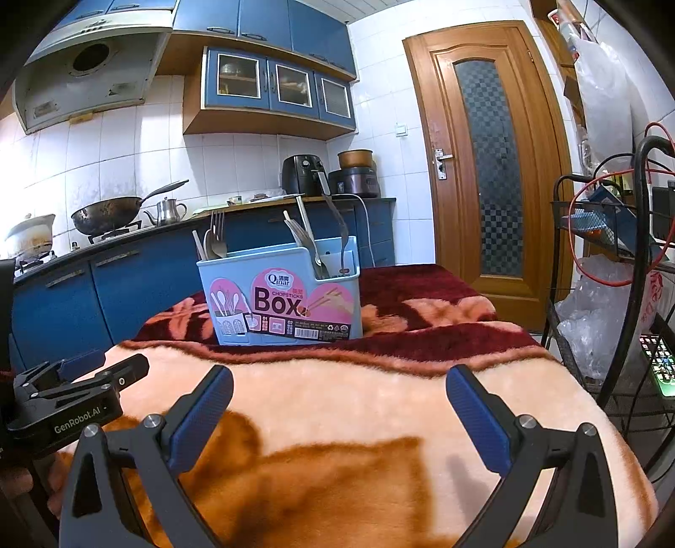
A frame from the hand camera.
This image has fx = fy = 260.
Question: Let me know the depth of pixel (400, 101). [cm]
Answer: 128.9 centimeters

Question: Camera distance of pixel (414, 467), in cm?
Answer: 11.8 centimeters

Question: Compute the depth of pixel (282, 221) in camera coordinates. [cm]
Answer: 99.9 centimeters

Question: Any idea how far pixel (328, 495) is from pixel (333, 313), in cm?
Answer: 19.0 centimeters

Question: More than 7.1 centimeters between the camera and pixel (289, 448)? Reply YES or NO.
Answer: YES

